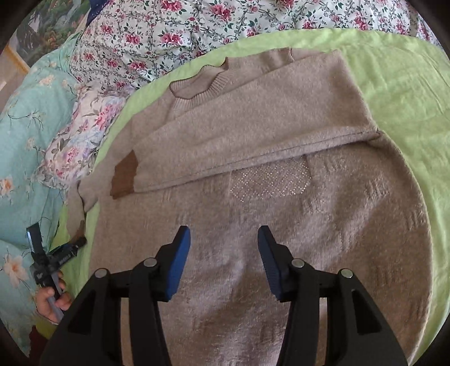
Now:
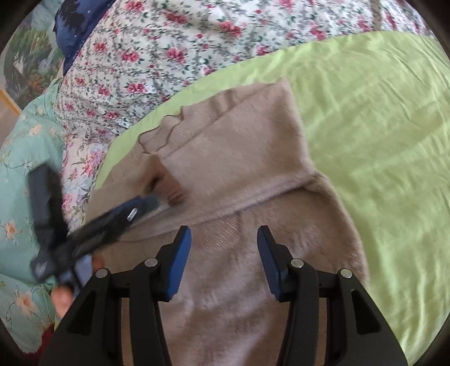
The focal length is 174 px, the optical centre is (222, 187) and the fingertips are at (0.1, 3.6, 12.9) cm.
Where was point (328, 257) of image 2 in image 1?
[399, 205]
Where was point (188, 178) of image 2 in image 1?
[240, 121]
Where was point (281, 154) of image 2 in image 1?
[343, 110]
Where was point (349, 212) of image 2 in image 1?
[411, 169]
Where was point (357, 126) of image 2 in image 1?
[404, 105]
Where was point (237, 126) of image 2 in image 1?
[295, 80]
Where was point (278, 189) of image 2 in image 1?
[345, 139]
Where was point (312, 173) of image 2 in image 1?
[376, 130]
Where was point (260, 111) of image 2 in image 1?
[319, 71]
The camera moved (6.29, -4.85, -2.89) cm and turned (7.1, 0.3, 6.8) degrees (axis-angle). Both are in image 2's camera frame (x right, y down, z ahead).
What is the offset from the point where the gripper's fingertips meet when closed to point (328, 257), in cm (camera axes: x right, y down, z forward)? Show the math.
Same point in image 1: (399, 205)
Lens distortion: too large to triangulate
Depth ≈ 11.7 cm
Right of the camera ≈ 8.8 cm
Down from the camera ≈ 5.8 cm
Offset = (right, down, depth) - fingertips = (8.8, 5.8, 11.7) - (0.1, 3.6, 12.9) = (8.7, 2.2, -1.2) cm
Between the fingers? no
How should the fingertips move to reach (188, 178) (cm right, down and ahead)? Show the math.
Same point in image 1: (240, 121)
Lens distortion: small
Without the rotation = (240, 121) rotated by (-7.1, -0.3, -6.8) degrees = (232, 143)
Shift in x = 232 - 188 = 44 px
Pixels from centre = 232 - 222 = 10 px
Depth = (focal length * move right - pixels from centre * move ahead) / shift = (174 * 6.29 - 10 * (-2.89)) / 44 = (1094.46 - (-28.9)) / 44 = 1123.36 / 44 = 25.5 cm
Right of the camera = (x - centre x) * depth / focal length = (188 - 222) * 25.5 / 174 = -5.0 cm
Down from the camera = (y - centre y) * depth / focal length = (178 - 187) * 25.5 / 174 = -1.3 cm
Offset = (right, down, depth) - fingertips = (-5.0, -1.3, 25.5) - (0.1, 3.6, 12.9) = (-5.1, -4.9, 12.6) cm
Between the fingers? no
